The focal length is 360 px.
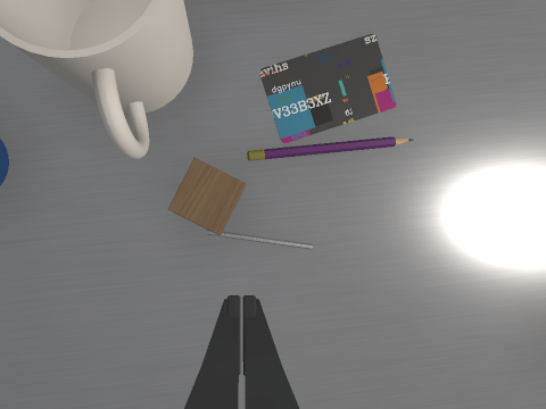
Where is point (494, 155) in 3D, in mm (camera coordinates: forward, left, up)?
(277, -158, 36)

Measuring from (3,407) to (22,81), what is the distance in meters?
0.224

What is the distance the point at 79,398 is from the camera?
0.794 ft

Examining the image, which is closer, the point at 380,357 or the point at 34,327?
the point at 34,327

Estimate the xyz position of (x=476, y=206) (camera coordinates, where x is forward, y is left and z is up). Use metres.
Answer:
(0.277, -0.145, -0.001)

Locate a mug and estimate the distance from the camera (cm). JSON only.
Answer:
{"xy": [132, 57], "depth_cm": 15.6}

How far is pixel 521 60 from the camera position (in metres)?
0.278

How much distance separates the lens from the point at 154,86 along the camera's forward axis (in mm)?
202

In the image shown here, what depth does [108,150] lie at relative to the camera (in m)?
0.239

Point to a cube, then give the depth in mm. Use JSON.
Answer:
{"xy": [207, 197], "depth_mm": 215}

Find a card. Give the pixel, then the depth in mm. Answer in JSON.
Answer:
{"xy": [328, 88], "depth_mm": 258}

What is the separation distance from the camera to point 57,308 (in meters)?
0.238

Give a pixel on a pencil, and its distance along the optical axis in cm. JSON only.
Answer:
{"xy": [325, 148], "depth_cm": 25.3}

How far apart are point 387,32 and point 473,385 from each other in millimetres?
263

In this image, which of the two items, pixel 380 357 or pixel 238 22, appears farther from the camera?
pixel 380 357

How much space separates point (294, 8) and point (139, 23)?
0.146 m

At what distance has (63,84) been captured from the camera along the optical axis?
234mm

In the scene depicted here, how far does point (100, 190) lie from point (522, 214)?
30.2 cm

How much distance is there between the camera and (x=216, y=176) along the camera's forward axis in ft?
0.706

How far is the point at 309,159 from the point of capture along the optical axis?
25.9 cm
